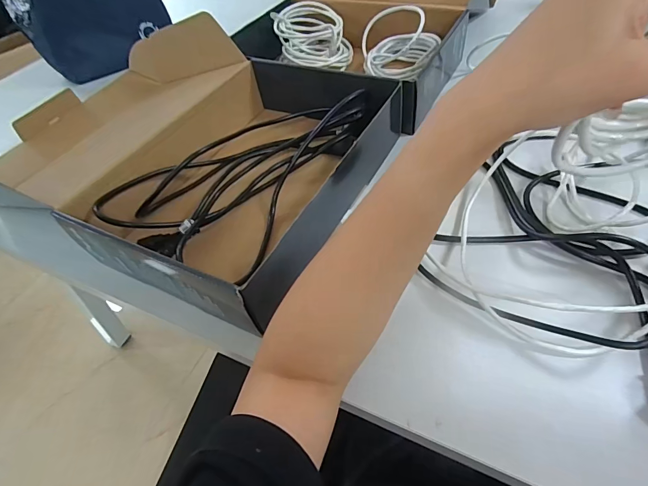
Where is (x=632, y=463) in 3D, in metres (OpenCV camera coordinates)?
(0.212, 0.152, 0.250)

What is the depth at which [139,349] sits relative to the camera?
130.9cm

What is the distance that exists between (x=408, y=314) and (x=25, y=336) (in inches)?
62.55

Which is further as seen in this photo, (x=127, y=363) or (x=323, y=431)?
(x=127, y=363)

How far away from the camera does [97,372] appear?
48.45 inches

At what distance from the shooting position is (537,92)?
169mm

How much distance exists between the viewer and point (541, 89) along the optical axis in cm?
16.8

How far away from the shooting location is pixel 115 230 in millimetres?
446

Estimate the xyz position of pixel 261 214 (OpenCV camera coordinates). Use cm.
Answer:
(-7.3, -3.4, 45.3)

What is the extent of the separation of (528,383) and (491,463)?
66 mm

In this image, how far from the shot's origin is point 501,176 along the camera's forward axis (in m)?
0.43

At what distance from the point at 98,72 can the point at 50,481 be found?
0.99m

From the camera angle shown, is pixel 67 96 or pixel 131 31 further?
pixel 131 31

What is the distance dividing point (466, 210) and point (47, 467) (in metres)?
1.19

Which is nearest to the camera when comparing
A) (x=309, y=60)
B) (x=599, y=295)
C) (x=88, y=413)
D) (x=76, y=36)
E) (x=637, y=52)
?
(x=637, y=52)

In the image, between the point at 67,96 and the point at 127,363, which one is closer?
the point at 67,96

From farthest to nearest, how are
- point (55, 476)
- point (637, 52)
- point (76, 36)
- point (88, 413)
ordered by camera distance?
1. point (88, 413)
2. point (55, 476)
3. point (76, 36)
4. point (637, 52)

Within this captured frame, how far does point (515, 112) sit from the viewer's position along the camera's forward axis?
0.17 m

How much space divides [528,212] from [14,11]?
0.94 m

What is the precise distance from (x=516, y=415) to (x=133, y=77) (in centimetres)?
79.3

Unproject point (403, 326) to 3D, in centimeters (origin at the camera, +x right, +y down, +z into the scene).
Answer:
(7.2, 7.5, 33.6)

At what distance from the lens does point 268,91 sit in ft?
1.96

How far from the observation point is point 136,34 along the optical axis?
76.6 cm
